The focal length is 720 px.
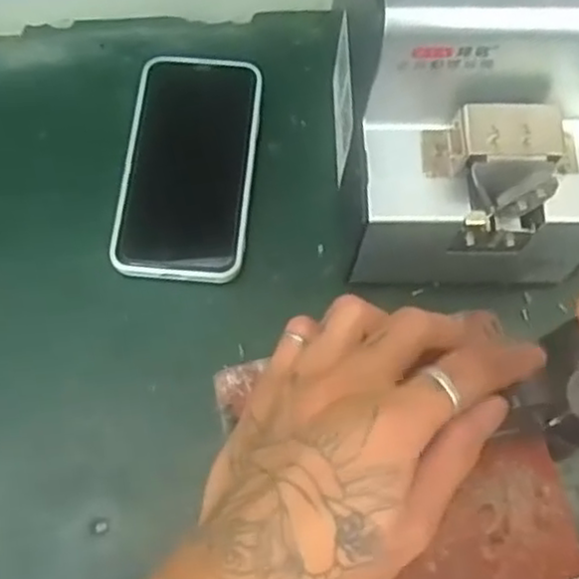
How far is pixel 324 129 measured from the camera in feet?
1.486

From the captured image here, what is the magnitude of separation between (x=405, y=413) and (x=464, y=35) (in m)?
0.160

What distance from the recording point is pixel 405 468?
10.78 inches

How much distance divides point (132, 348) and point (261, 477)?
135 millimetres

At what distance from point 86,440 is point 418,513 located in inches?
7.07

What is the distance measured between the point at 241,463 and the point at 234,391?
5.0cm

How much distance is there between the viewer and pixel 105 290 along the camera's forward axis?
1.295 feet

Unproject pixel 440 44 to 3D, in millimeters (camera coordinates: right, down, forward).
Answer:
(64, -104, 311)

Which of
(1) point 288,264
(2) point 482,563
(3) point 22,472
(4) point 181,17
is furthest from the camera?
(4) point 181,17

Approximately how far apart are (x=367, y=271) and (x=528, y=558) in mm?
168

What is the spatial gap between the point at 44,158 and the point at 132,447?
0.601 feet

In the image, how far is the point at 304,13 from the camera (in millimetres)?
474

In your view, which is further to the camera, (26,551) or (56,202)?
(56,202)

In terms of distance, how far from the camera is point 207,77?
44.8 cm

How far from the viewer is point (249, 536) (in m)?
0.272

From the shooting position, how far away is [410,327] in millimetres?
312

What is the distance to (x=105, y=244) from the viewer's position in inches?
15.85

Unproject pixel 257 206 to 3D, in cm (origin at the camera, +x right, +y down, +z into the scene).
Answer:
(-1.9, -4.9, 42.9)

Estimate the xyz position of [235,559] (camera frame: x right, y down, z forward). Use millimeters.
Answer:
(-20, 101, 268)

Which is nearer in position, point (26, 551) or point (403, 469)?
point (403, 469)

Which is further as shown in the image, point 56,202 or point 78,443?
point 56,202

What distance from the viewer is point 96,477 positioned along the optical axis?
0.365 metres

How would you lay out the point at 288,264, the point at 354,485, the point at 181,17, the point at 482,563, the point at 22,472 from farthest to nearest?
the point at 181,17, the point at 288,264, the point at 22,472, the point at 482,563, the point at 354,485
